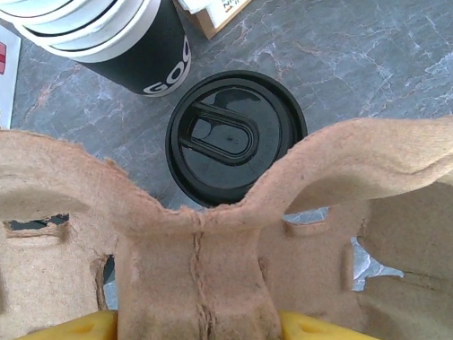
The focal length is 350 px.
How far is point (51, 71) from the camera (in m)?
0.333
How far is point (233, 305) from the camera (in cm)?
7.2
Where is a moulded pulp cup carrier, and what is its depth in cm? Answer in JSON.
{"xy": [202, 252], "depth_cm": 7.4}
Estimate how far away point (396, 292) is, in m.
0.113
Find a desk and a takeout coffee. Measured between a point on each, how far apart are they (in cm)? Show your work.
Desk: at (407, 64), depth ≈ 24.7 cm
Takeout coffee: at (236, 150), depth ≈ 20.8 cm
Offset in the image plane ≈ 14.3 cm
Depth offset = 24.7 - 20.8 = 3.9 cm
Straight-line distance = sqrt(offset in the image plane^2 + depth offset^2) = sqrt(14.3^2 + 3.9^2) = 14.8 cm
